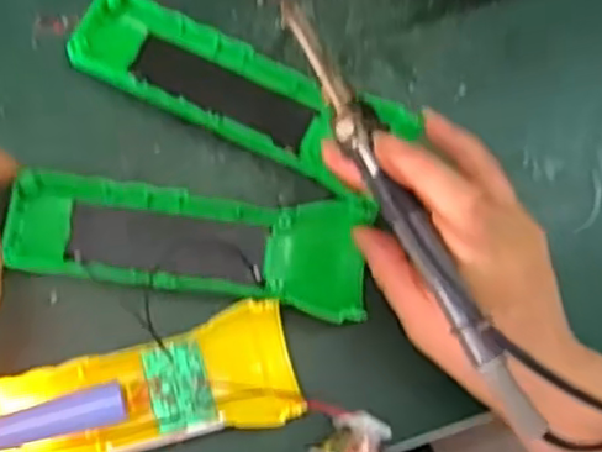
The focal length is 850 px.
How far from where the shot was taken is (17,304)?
0.377 metres

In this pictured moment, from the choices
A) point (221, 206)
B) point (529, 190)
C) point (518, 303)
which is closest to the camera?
point (518, 303)

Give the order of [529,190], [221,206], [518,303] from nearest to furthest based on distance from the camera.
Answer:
[518,303] → [221,206] → [529,190]

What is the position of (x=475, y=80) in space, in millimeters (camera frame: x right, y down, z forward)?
(88, -73, 439)

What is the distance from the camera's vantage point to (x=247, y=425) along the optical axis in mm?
359

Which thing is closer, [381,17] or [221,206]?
[221,206]

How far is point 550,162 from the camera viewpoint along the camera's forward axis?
1.427 feet

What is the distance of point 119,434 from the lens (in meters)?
0.362

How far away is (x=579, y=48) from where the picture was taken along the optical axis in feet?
1.475

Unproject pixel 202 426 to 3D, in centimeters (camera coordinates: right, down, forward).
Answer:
(-4.2, 8.5, 35.5)

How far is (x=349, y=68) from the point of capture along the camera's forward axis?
42.6 cm

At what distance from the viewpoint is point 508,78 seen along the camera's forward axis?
0.442 m

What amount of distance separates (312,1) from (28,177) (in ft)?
0.544

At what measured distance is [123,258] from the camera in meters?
0.385

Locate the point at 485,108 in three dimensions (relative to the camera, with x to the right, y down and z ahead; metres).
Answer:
(0.093, -0.059, 0.437)

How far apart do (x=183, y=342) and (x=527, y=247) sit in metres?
0.151

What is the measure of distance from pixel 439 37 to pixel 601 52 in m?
0.086

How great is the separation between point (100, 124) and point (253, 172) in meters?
0.076

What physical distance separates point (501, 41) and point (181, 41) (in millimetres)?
164

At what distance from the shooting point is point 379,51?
43.2 centimetres

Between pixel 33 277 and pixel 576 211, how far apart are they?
0.874 feet

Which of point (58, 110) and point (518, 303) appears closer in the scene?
point (518, 303)

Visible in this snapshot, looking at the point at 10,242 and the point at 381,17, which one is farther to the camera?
the point at 381,17
